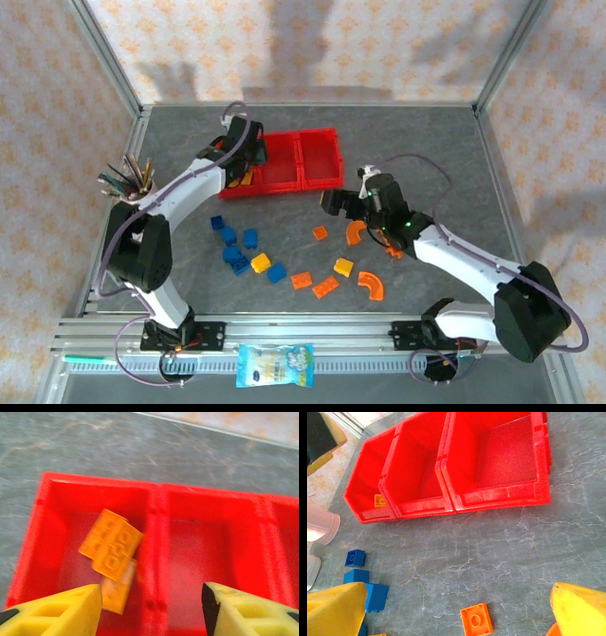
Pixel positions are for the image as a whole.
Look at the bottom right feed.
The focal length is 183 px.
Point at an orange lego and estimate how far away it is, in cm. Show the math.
Pixel: (476, 620)
Edges: (462, 623), (490, 617)
Apparent size = √((490 - 462)² + (623 - 617)²) = 29 px
Actual size ≈ 3.4 cm
Distance = focal length × actual size / apparent size = 183 × 3.4 / 29 = 21.5 cm
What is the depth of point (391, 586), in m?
0.31
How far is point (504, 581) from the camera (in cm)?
22.0
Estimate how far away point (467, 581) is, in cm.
24.5
